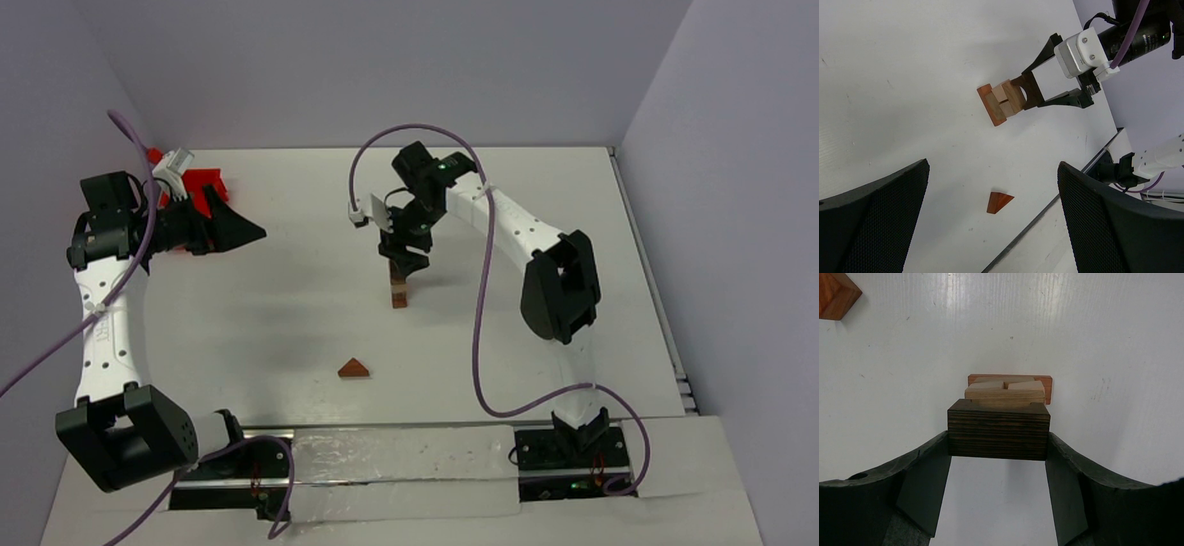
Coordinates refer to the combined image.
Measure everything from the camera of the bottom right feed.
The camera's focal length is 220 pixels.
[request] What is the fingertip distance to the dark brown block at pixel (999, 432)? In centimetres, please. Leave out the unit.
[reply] 1.2
